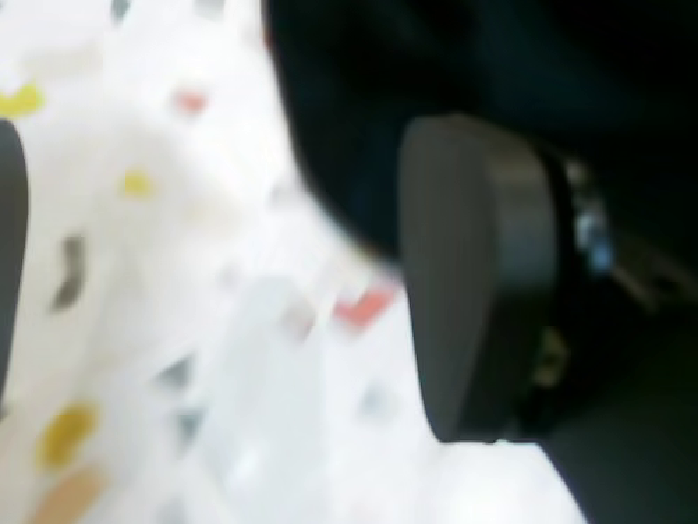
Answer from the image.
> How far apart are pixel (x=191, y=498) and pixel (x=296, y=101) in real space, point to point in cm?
8.6 cm
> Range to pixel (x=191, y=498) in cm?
14.9 cm
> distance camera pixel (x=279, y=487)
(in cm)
15.4 cm
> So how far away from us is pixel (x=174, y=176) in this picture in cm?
15.6 cm
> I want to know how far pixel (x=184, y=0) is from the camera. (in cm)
16.2 cm
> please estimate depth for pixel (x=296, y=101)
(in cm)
16.6 cm
